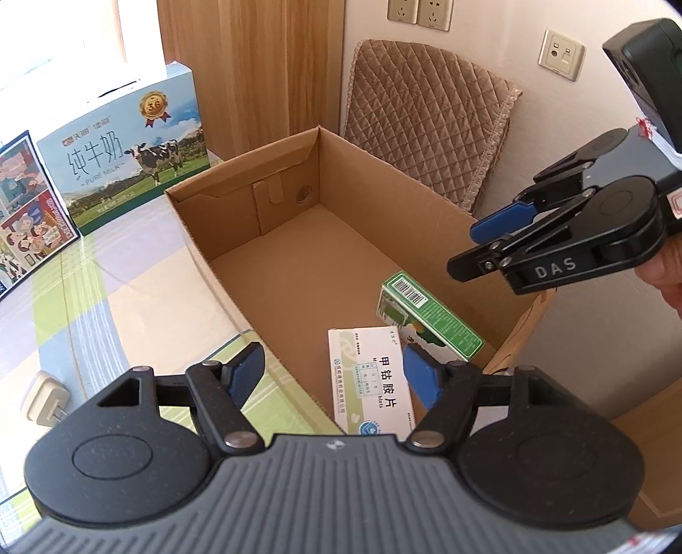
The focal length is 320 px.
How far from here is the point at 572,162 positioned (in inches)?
6.18

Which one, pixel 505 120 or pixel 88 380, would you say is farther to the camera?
pixel 505 120

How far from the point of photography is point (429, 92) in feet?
1.97

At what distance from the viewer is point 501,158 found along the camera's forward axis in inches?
24.68

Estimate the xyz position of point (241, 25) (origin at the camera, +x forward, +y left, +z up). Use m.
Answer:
(0.500, 0.196, 0.513)

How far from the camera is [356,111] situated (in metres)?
0.76

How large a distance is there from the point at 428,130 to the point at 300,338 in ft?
1.84

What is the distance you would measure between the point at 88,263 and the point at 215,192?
0.27 meters

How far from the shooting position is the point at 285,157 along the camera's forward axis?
377 millimetres

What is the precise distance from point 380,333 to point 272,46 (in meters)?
0.67

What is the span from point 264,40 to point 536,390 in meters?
0.76

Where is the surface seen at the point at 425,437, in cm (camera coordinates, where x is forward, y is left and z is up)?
(6.1, -2.0, -3.7)

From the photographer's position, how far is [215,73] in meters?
0.54

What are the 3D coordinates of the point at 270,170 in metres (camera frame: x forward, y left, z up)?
(0.374, 0.079, 0.123)

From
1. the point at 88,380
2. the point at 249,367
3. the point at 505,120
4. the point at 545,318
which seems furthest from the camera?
the point at 545,318

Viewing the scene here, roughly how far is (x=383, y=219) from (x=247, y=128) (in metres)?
0.49

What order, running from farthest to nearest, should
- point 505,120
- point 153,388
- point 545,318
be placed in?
point 545,318, point 505,120, point 153,388

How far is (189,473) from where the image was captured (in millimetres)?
45

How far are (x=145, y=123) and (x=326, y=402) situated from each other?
1.533ft

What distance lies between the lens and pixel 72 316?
0.33 metres

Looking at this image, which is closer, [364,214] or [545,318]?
[364,214]

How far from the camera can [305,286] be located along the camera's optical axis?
1.258 ft

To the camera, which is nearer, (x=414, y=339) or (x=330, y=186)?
(x=414, y=339)
